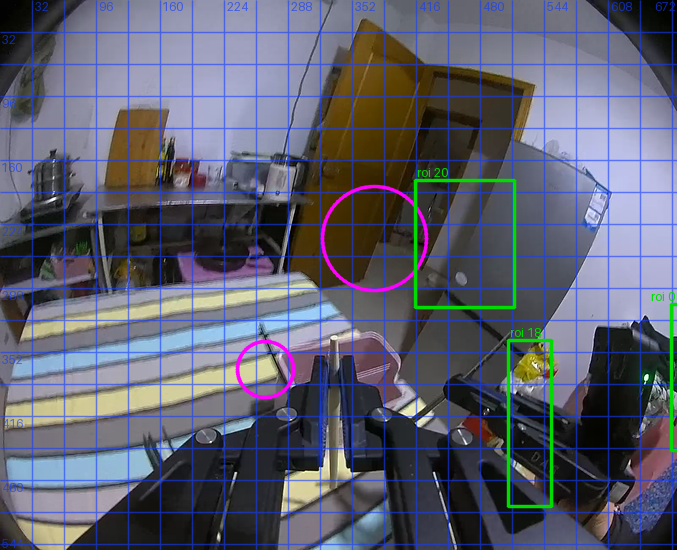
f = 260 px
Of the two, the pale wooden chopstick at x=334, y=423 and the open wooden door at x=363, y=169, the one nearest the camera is the pale wooden chopstick.
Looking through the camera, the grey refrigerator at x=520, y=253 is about 0.836 metres away.
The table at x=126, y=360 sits 0.328 metres from the camera.
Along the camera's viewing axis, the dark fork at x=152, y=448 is 0.239 metres out.
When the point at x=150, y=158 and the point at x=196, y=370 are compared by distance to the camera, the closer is the point at x=196, y=370.
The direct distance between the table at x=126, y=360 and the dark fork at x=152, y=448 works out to 0.172 metres.
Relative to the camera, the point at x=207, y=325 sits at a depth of 0.463 metres.
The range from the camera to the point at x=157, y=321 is 0.424 metres.
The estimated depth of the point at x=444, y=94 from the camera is 2.272 metres.
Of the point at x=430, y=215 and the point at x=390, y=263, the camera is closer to the point at x=390, y=263.
